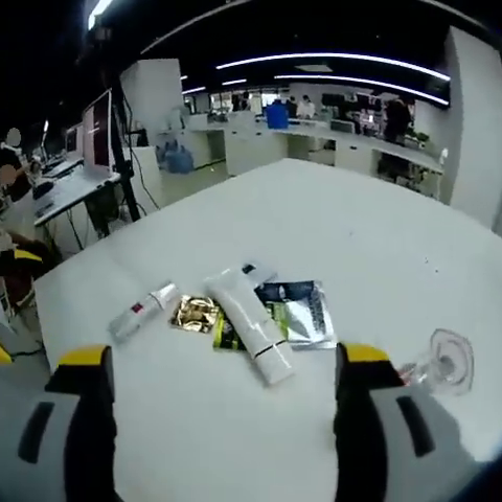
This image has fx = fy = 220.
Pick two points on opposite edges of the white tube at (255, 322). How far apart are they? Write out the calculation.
True size: about 4.3 cm
Edges: (238, 334), (268, 314)
Size in the image = sqrt((268 - 238)^2 + (334 - 314)^2) = 36 px
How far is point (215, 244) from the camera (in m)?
0.44
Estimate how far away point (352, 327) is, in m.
0.25
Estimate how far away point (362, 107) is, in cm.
314.9
